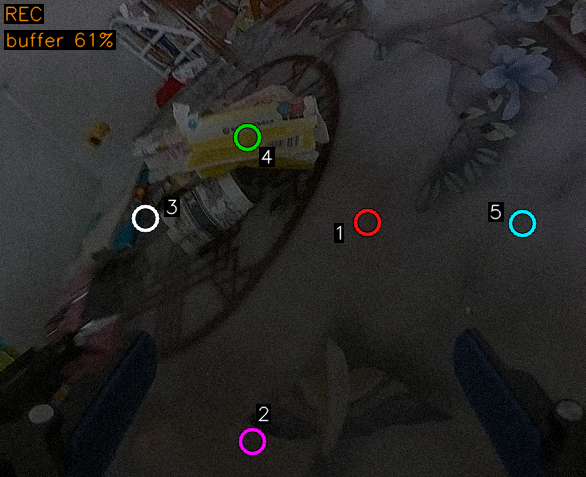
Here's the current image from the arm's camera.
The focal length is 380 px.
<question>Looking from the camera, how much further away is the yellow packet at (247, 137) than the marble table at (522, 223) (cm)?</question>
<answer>14.0</answer>
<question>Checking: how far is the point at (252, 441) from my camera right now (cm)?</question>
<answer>21.9</answer>
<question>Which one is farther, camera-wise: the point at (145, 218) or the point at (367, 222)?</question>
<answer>point at (145, 218)</answer>
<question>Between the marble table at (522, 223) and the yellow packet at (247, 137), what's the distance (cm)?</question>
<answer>22.3</answer>
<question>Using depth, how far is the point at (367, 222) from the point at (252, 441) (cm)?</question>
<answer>16.3</answer>
